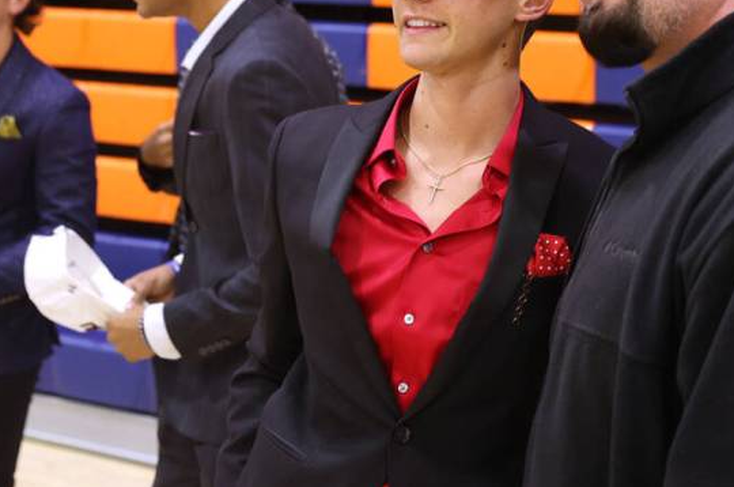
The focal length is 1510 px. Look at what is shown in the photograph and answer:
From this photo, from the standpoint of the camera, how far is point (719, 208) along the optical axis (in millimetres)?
1171

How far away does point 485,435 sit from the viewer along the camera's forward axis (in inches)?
66.8

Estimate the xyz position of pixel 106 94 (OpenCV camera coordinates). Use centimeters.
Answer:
(-85, -48, 491)

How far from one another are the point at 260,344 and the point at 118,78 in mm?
3329

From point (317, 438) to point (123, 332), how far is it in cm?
85

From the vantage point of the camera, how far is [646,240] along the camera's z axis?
49.4 inches

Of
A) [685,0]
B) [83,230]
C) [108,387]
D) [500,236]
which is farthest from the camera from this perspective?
[108,387]

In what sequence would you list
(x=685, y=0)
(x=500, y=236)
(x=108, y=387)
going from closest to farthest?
(x=685, y=0) → (x=500, y=236) → (x=108, y=387)

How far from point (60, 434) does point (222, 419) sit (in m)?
2.47

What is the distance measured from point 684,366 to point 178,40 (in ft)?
12.4

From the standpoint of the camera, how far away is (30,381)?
9.87 feet

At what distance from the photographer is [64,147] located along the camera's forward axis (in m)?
2.96

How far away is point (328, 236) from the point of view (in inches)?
68.4

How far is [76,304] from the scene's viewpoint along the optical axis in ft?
8.27

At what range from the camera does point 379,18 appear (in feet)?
15.2

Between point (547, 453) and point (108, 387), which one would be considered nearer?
point (547, 453)

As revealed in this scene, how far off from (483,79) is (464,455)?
44 centimetres

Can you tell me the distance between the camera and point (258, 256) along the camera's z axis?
6.34 feet

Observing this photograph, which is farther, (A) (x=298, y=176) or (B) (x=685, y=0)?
(A) (x=298, y=176)

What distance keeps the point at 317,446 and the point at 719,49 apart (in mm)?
711

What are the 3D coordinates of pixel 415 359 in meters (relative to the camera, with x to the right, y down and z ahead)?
(0.05, 0.13, 1.72)

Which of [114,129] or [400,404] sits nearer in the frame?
[400,404]

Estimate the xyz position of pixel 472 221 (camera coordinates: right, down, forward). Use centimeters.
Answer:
(12, -3, 173)
